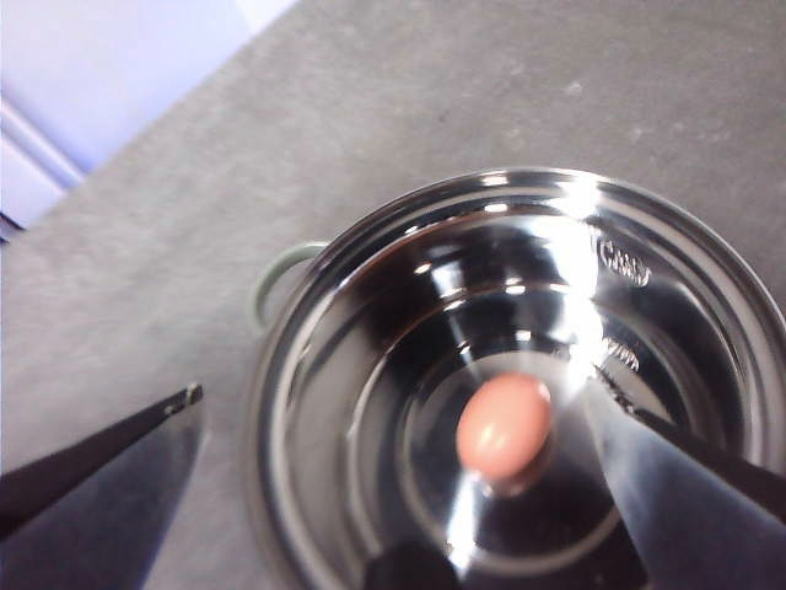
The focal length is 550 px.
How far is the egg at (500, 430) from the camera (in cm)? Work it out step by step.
True size ≈ 5.7 cm
Edge pixels: (474, 471), (535, 377)
Size in the image = sqrt((535 - 474)^2 + (471 - 377)^2) = 112 px
Distance from the camera = focal length * true size / size in the image = 550 * 5.7 / 112 = 28.0 cm
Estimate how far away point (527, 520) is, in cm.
28.5
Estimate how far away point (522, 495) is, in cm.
29.1
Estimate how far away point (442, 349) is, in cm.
32.8
